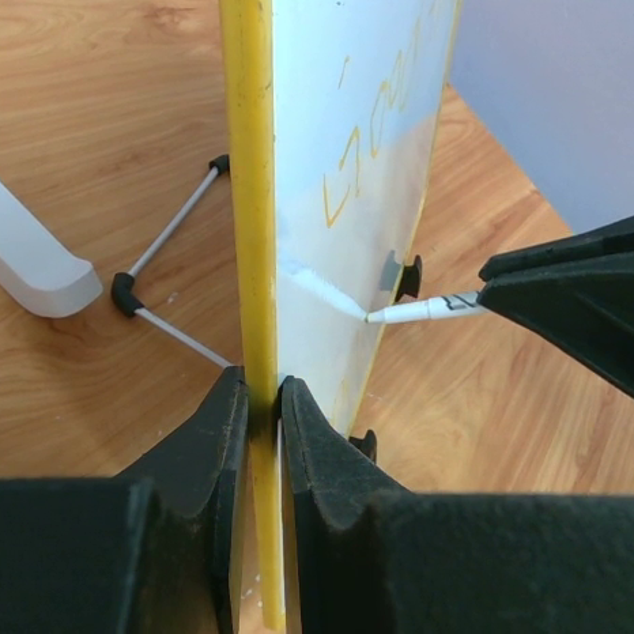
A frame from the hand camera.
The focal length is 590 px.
If the white marker at 446,306 were knocked straight sideways toward the closer of the photo's left and right edges, which edge would it head for, right or left? -> right
To measure how far the white marker at 446,306 is from the gripper, holding the tape's zero end at the white marker at 446,306, which way would the tape run as seen from the camera, left or right? -> left
